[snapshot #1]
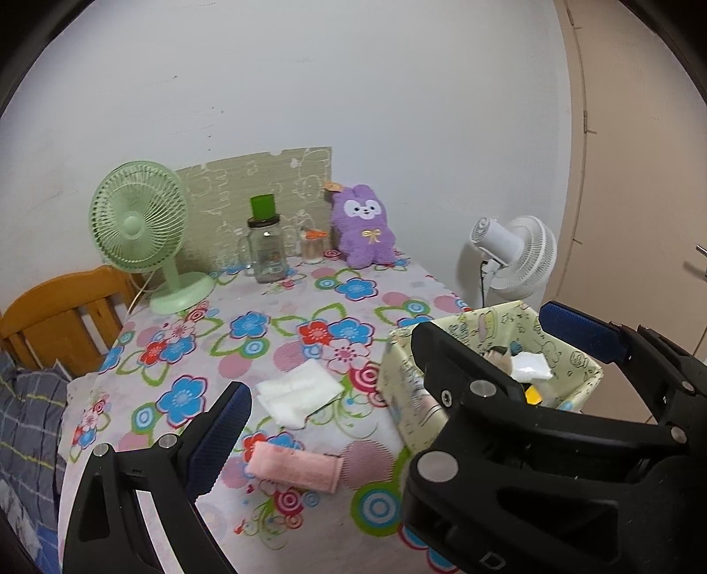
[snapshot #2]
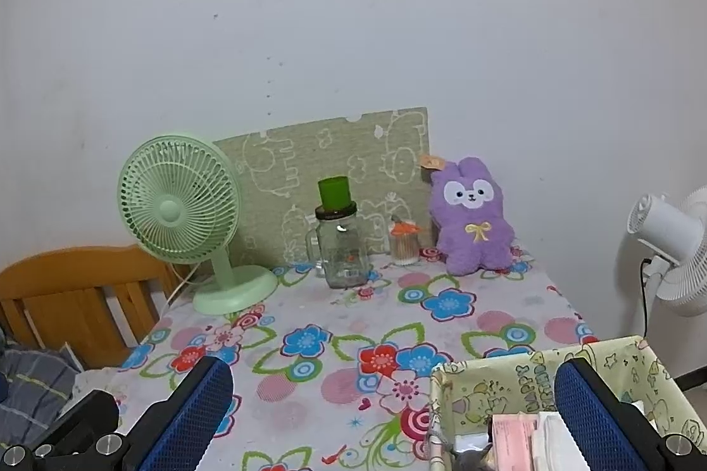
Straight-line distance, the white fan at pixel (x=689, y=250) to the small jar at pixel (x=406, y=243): 581 millimetres.
